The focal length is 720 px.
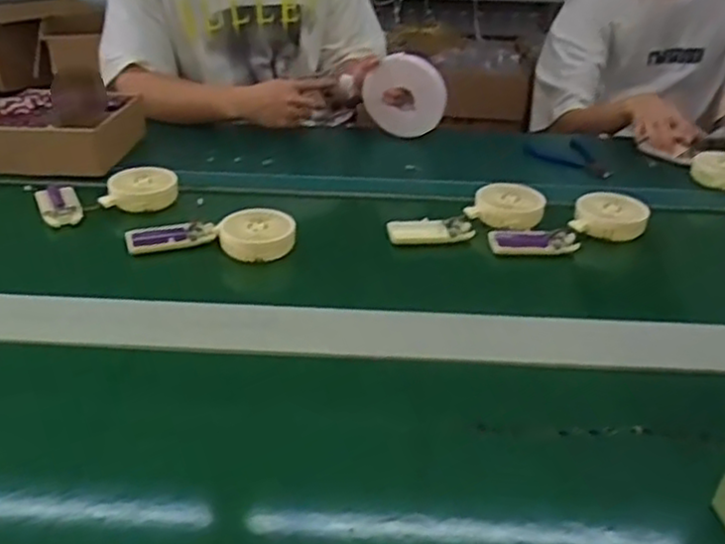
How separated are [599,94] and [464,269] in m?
0.764

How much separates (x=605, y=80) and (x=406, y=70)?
1.793 feet

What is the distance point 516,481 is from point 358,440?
13.8 cm

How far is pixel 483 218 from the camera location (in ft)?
3.111

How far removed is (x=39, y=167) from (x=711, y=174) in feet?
3.209

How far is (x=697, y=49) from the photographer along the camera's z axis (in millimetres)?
1397

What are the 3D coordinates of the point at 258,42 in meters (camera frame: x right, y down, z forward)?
(-0.197, -0.433, 1.347)

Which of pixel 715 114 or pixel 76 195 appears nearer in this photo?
pixel 76 195

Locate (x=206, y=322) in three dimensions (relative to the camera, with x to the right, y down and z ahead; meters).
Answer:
(-0.173, 0.056, 0.789)

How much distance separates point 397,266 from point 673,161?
52.3 centimetres

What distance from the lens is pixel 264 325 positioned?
2.626ft

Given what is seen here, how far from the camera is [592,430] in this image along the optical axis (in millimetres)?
626

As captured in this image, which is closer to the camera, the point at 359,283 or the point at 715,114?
the point at 359,283

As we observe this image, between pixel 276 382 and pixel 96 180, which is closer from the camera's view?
pixel 276 382

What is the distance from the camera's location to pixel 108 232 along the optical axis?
2.979ft

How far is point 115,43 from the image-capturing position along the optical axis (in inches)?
51.23

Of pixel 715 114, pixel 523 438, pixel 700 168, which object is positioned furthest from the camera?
pixel 715 114

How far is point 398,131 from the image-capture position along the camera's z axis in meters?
1.207

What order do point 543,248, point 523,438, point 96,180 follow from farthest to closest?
point 96,180
point 543,248
point 523,438

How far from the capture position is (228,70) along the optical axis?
1354 mm

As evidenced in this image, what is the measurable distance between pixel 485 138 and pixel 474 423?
2.325ft

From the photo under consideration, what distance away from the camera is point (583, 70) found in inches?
54.65

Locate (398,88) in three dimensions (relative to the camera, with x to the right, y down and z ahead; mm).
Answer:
(57, -297, 1165)
